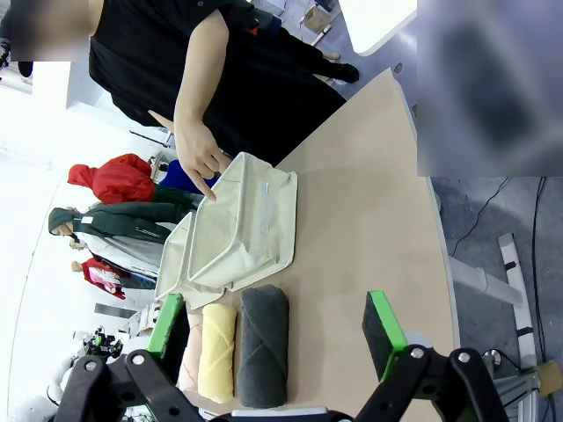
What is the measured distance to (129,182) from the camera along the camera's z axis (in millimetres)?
2140

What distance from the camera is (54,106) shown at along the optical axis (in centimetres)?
301.2

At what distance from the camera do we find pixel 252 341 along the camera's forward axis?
504mm

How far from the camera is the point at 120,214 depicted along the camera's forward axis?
1.757 metres

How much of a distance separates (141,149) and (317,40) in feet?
8.933

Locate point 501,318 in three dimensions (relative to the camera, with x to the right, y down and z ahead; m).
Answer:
(0.771, 0.356, 0.877)

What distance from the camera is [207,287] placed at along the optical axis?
2.638ft

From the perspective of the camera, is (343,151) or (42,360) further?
(42,360)

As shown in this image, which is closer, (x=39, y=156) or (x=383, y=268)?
(x=383, y=268)

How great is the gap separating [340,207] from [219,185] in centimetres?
33.7

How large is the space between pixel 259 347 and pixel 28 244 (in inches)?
188.19

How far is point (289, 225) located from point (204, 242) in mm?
283

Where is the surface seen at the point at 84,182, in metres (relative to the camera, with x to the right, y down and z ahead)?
(-1.707, -0.304, 2.335)

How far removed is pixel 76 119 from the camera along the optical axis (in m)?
3.420

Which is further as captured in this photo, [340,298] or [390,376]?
[340,298]

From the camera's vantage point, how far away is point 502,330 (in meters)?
0.859

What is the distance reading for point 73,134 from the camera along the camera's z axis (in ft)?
11.668
